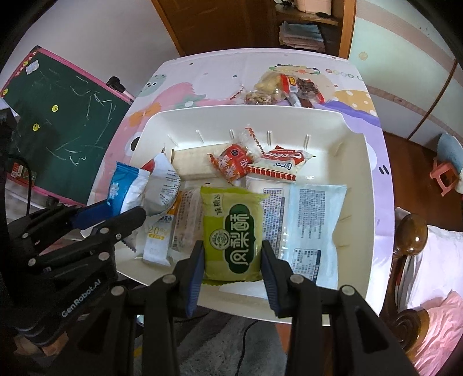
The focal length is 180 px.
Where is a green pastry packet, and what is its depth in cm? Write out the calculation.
Location: (231, 234)
Opposite edges: (234, 186), (236, 281)
Apparent size = √((236 - 234)² + (281 - 186)²) = 95 px
Actual size ≈ 6.3 cm
Depth = focal length · actual size / apparent size = 180 · 6.3 / 95 = 11.9 cm
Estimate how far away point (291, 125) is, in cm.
22.3
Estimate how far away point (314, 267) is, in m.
0.15
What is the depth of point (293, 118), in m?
0.21
